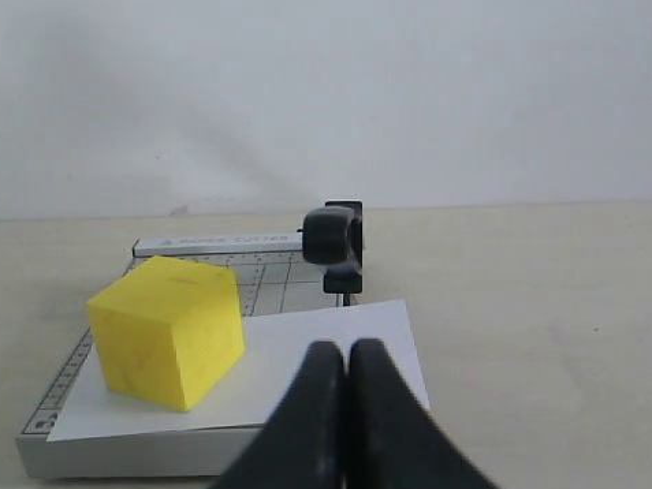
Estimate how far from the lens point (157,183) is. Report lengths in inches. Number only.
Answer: 27.9
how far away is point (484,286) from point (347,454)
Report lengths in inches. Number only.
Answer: 18.3
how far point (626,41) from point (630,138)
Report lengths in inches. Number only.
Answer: 3.7
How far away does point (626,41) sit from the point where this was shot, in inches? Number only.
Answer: 23.3
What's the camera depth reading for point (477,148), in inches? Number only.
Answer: 25.8
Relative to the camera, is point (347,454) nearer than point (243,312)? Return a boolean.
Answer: True
